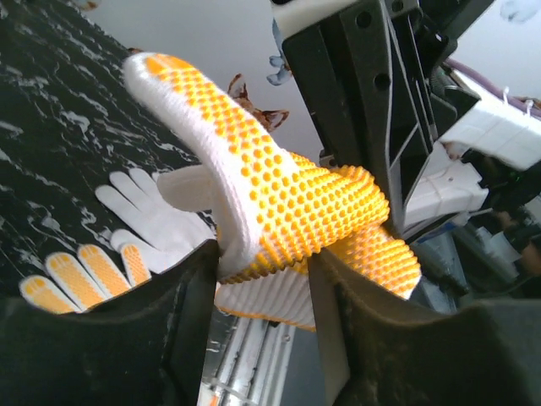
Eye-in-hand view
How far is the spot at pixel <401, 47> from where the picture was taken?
0.197 m.
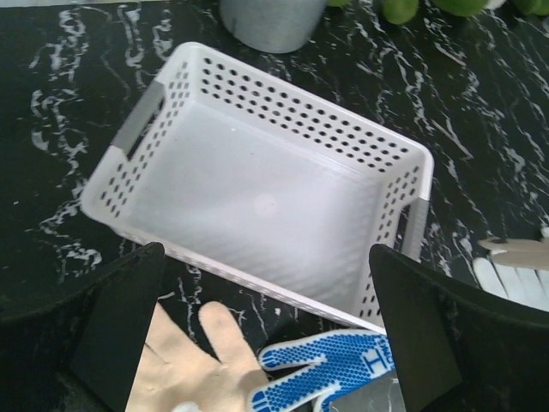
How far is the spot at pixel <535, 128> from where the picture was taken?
0.545 m.
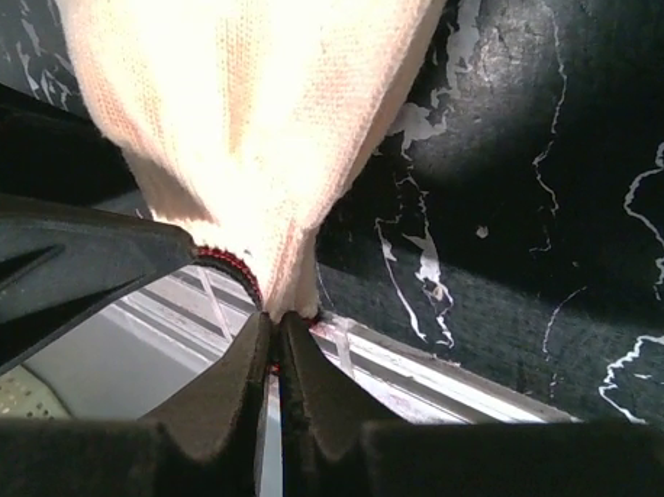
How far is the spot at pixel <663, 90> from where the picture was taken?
0.095 m.
